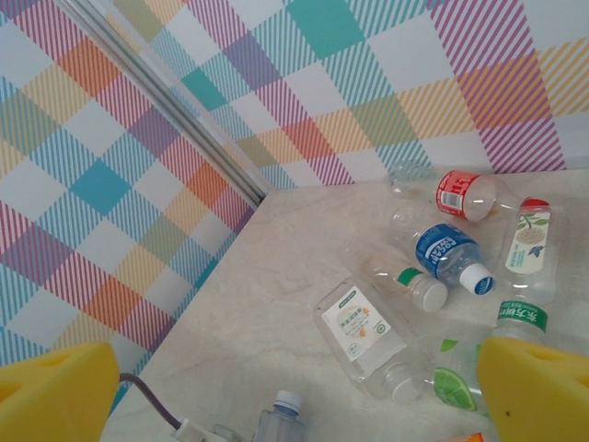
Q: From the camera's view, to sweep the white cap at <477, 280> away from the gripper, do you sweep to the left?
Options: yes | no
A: no
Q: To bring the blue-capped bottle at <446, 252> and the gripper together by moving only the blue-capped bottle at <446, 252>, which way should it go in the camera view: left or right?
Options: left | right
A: left
